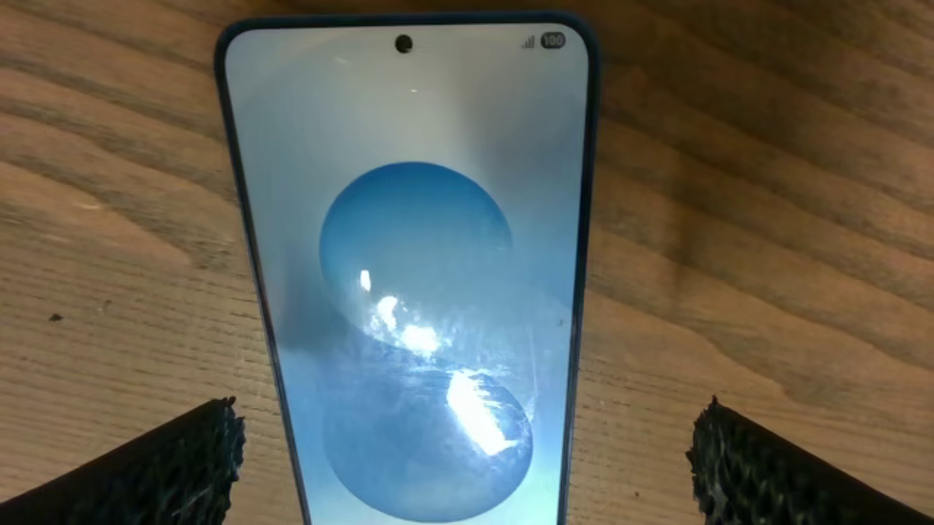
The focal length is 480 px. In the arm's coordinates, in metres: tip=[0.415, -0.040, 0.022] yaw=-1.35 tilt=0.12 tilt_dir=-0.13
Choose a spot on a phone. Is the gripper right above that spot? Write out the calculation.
Phone: at (410, 121)
Where the gripper would land: (462, 370)
Error right in the picture ~ -0.011 m
Error up in the picture ~ 0.059 m
Picture right, in the arm's axes = (cos(yaw), sin(yaw)) = (cos(-1.35), sin(-1.35)) = (0.219, -0.976)
Picture up, in the arm's axes = (-sin(yaw), cos(yaw)) = (0.976, 0.219)
Move = error right * picture right + error up * picture up = -0.011 * (0.219, -0.976) + 0.059 * (0.976, 0.219) = (0.055, 0.024) m
Goal = tip + move = (0.415, -0.040) + (0.055, 0.024) = (0.470, -0.016) m
Length of the move = sqrt(0.055**2 + 0.024**2) = 0.060 m
Lined up (within 0.02 m)? 0.060 >= 0.02, so no
